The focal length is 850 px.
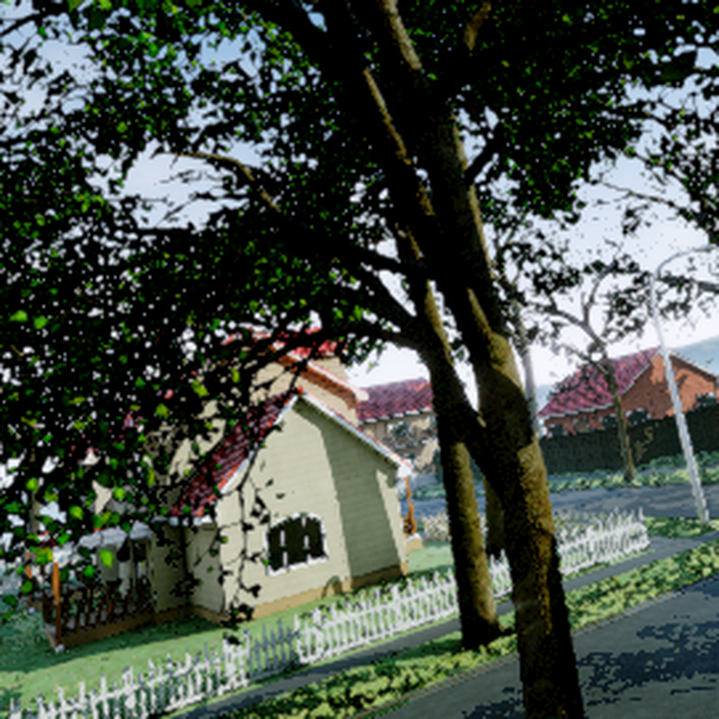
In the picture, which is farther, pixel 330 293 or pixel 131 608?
pixel 131 608

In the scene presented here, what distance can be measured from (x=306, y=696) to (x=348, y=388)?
17788 millimetres

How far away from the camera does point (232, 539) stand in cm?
2879

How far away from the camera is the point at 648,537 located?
88.3ft

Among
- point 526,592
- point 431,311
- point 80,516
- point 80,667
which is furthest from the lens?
point 80,667

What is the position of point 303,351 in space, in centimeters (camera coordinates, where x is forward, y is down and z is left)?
(3609, -64, 195)

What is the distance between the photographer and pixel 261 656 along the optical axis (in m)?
23.2

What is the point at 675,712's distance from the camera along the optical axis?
13119 millimetres

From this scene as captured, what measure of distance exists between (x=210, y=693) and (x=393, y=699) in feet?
16.0

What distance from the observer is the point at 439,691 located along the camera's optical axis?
17.4 m

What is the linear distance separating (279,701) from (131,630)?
15016 millimetres

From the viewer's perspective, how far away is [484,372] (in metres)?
9.71

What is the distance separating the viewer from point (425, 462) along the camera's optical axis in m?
83.1

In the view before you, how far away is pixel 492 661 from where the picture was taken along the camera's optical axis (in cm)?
1820

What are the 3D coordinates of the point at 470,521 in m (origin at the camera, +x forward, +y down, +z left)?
(19.89, 3.44, -2.67)

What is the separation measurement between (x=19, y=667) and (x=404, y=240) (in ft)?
62.7

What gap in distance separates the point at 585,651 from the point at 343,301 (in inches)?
342

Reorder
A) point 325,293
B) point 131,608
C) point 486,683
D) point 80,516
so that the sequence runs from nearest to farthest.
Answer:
point 80,516 < point 325,293 < point 486,683 < point 131,608

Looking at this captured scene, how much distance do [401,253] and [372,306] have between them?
8928mm

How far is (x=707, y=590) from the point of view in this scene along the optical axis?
764 inches

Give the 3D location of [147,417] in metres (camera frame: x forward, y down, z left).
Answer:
(9.77, 0.49, 2.10)

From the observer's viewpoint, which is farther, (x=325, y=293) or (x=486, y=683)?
(x=486, y=683)
